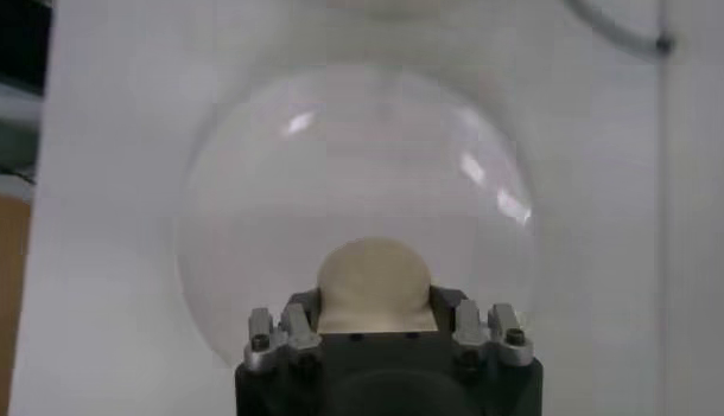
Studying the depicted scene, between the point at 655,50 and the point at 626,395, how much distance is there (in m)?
0.347

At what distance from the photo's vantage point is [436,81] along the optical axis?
384 mm

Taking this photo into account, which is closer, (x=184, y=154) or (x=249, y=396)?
(x=249, y=396)

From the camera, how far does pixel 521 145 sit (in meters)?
0.383

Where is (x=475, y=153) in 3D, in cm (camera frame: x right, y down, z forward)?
(10.8, -5.2, 37.3)

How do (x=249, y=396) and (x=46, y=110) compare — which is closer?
(x=249, y=396)

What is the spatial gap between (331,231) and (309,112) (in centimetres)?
11.2

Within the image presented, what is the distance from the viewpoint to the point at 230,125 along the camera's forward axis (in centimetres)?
35.0

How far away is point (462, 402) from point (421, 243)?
25.7 centimetres

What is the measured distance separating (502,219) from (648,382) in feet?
0.693

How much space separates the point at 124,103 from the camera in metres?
0.367

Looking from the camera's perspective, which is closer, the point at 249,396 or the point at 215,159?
the point at 249,396

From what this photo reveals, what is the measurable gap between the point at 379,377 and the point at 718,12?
0.530m

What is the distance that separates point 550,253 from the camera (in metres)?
0.375

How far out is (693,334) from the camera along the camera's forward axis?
1.230ft

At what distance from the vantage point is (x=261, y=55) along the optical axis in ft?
1.242

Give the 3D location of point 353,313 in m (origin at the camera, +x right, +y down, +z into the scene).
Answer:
(-0.005, 0.058, 0.216)

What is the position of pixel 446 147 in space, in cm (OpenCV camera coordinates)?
(8.1, -5.7, 37.4)

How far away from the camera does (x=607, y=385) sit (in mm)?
366

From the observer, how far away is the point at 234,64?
376mm

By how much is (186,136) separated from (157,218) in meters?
0.080
